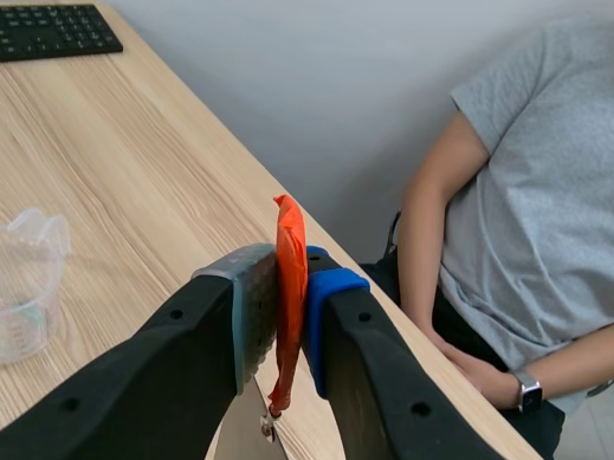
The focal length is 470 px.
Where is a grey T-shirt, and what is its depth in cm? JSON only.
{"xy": [577, 219], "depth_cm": 69.2}
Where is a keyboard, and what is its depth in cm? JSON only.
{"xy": [2, 33], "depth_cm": 63.7}
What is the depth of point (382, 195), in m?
1.112
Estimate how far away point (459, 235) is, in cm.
79.0
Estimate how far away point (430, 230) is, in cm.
79.3
